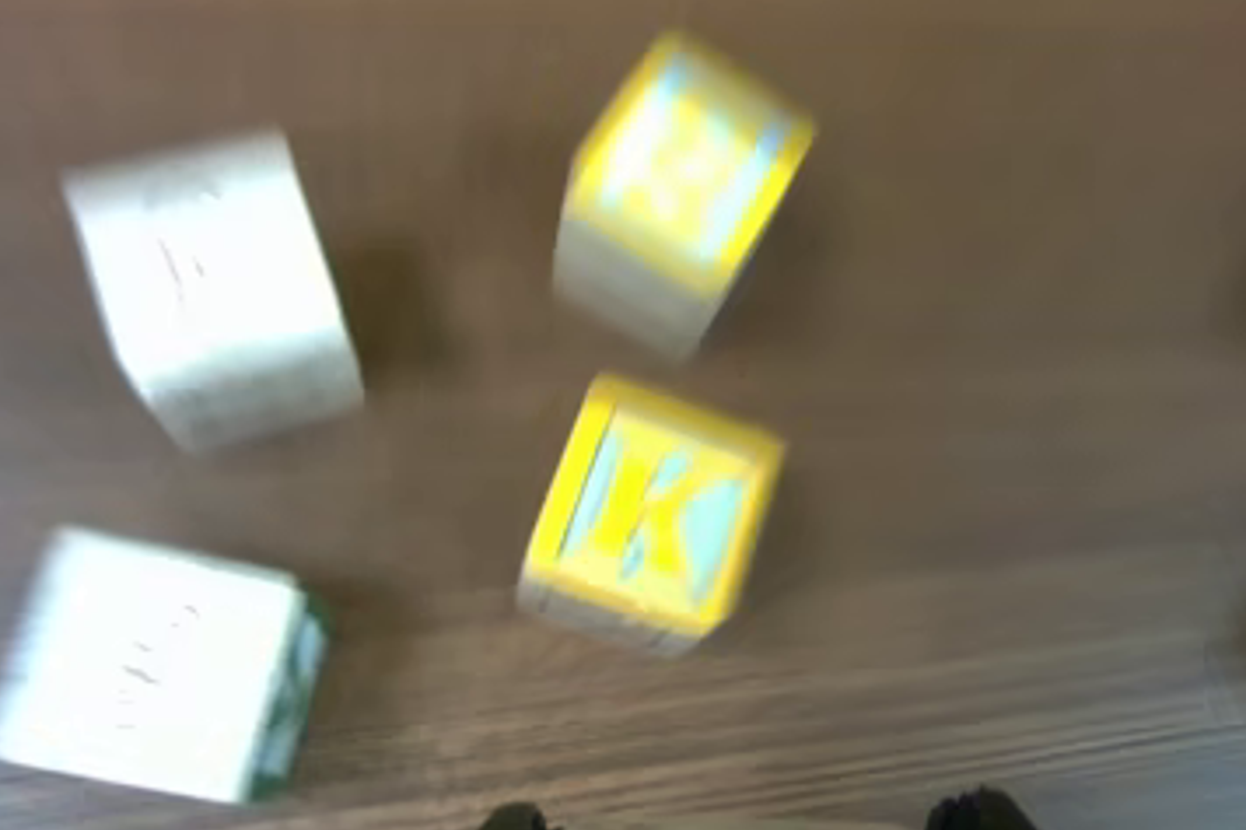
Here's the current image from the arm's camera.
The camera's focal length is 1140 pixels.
**To touch the pale block at x=208, y=267 and then the wooden cube at x=698, y=145, should the gripper travel to the right or left?**
Right.

**If the arm must grab whichever item is horizontally nearer the right edge of the image, which does it take, the pale block at x=208, y=267 or the wooden cube at x=698, y=145?**
The wooden cube.

